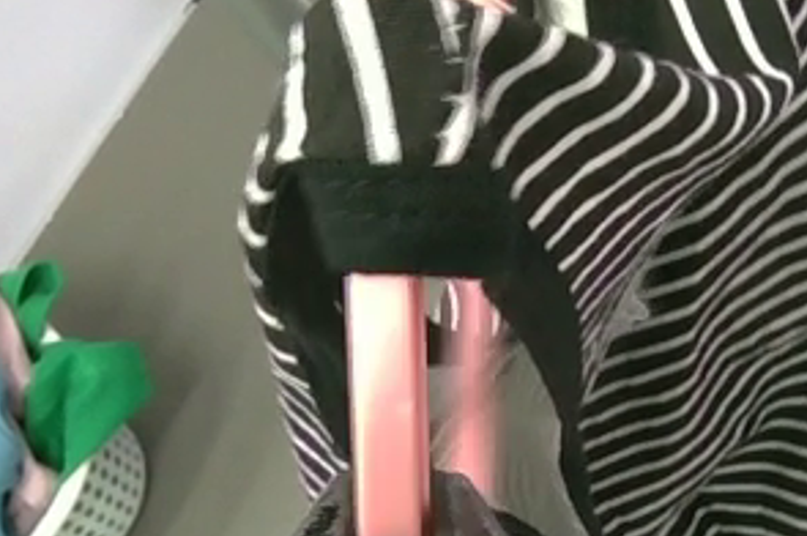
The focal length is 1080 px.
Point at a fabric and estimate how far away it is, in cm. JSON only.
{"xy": [91, 384], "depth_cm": 58.6}
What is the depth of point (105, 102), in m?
0.884
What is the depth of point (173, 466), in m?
0.666
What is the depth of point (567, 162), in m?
0.128
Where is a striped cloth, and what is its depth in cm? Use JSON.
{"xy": [559, 165], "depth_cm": 12.7}
